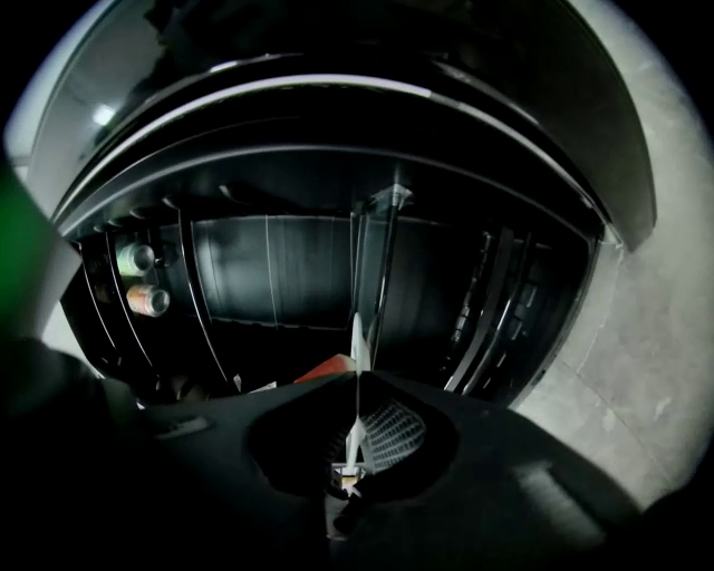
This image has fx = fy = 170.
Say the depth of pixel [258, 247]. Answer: Seen from the camera, pixel [258, 247] lies at a depth of 344 millimetres.
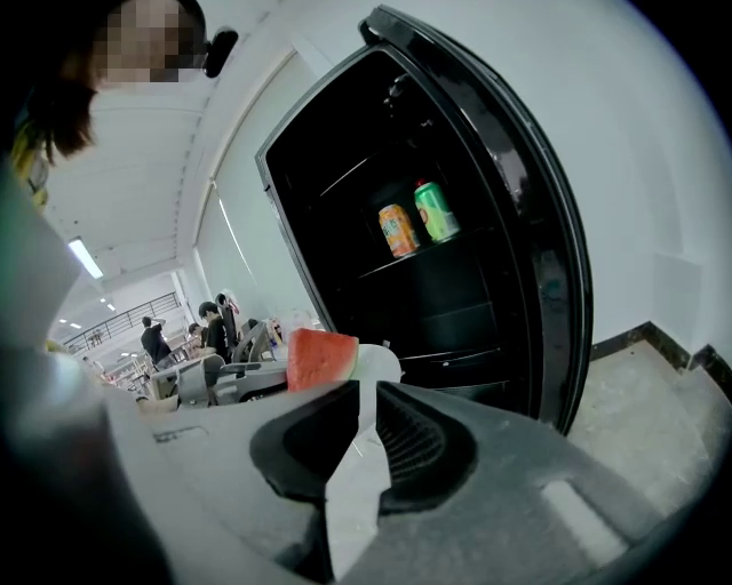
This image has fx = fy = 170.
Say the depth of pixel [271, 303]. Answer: Seen from the camera, pixel [271, 303] lies at a depth of 1566 millimetres.
